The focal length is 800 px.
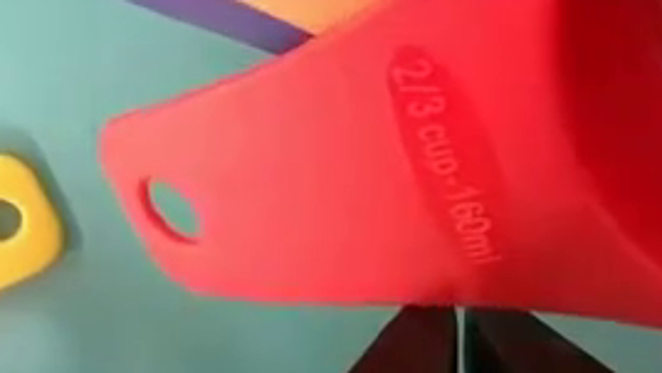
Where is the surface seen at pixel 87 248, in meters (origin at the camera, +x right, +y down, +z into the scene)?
(-0.052, 0.013, 0.177)

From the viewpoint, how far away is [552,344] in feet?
0.276

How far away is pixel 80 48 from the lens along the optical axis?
0.158 m

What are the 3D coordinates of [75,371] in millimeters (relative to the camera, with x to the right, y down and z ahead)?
(-60, 44, 193)

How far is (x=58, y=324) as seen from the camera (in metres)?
0.189

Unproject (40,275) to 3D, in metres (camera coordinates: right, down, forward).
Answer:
(-0.065, 0.020, 0.184)

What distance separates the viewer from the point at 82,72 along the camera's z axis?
0.525ft

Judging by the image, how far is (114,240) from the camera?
0.174m

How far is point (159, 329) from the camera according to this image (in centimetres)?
18.1

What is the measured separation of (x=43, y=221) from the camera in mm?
175

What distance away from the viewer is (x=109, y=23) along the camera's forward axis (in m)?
0.154

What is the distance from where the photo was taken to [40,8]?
0.157 meters
